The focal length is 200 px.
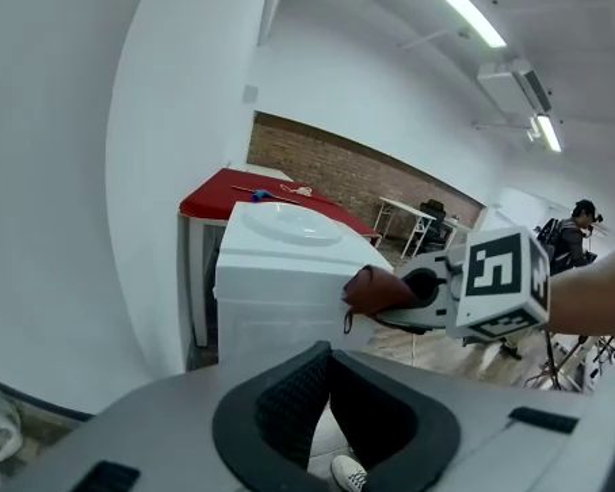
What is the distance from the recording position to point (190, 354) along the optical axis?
0.83 metres

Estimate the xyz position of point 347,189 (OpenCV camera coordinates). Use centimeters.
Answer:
(61.3, -89.3, 309.1)

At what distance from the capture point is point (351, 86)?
2.31 m

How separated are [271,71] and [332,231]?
2666 mm

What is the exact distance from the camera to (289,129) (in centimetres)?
250.6

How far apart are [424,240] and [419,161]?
1423 millimetres

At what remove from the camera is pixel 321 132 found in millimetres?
2620

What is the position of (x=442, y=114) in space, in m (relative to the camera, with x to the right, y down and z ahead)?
(2.262, -2.315, 2.761)

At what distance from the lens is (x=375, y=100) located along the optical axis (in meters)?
2.47

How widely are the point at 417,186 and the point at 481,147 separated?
193.3 centimetres

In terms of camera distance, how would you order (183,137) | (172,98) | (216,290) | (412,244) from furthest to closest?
(412,244) → (183,137) → (172,98) → (216,290)

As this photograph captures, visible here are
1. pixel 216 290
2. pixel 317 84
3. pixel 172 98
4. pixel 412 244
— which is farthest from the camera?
pixel 412 244

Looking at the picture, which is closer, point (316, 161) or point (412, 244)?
point (316, 161)

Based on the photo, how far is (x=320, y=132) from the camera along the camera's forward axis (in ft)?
8.58

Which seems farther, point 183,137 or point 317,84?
point 317,84

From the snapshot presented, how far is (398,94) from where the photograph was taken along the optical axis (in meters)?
2.48

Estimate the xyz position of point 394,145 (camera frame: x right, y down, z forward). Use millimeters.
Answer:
(1330, -1582, 2846)

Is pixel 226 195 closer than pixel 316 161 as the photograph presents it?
Yes

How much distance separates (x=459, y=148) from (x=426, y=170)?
0.99m

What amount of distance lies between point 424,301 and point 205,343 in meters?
1.08

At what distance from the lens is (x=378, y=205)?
3.37 metres

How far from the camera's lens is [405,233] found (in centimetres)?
374.8

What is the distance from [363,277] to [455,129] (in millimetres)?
4382
